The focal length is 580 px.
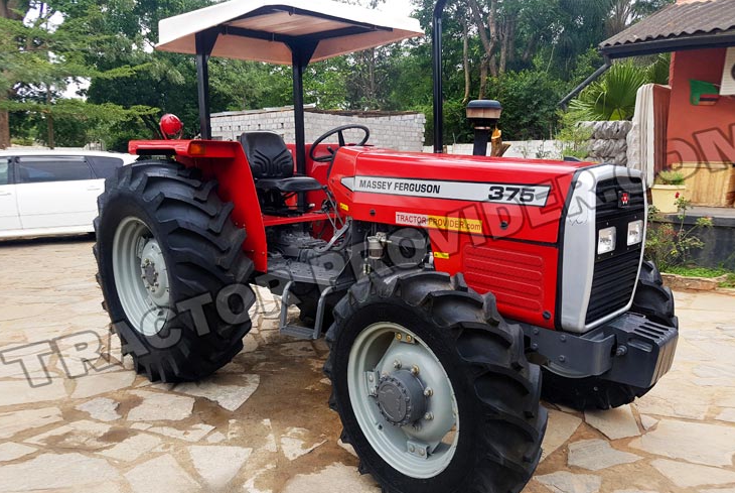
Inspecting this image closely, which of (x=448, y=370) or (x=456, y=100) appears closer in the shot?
(x=448, y=370)

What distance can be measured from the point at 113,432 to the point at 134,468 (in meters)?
0.44

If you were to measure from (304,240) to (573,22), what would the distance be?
92.5ft

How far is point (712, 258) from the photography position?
6415 millimetres

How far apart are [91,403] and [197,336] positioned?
0.75 m

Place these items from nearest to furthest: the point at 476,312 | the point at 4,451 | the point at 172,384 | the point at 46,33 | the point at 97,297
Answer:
the point at 476,312 < the point at 4,451 < the point at 172,384 < the point at 97,297 < the point at 46,33

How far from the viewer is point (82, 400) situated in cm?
348

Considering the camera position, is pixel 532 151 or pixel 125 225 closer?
pixel 125 225

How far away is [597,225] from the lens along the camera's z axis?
236 centimetres

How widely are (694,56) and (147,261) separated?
29.1 ft

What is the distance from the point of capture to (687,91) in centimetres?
905

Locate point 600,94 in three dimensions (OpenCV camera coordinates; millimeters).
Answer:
(4414, -2877, 10853)

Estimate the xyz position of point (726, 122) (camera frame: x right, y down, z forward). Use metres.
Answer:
(5.56, -1.92, 8.84)

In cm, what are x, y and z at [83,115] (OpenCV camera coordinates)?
(-699, -322, 1433)

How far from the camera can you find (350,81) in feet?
89.9

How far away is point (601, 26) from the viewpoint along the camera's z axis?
28133 mm

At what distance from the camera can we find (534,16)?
2737 centimetres

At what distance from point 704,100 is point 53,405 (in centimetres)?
949

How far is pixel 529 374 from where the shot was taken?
83.3 inches

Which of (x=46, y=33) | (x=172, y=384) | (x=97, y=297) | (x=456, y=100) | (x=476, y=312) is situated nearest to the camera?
(x=476, y=312)

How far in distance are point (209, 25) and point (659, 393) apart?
349 cm

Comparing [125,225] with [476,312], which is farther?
[125,225]

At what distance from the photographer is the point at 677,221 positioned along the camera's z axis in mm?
6583
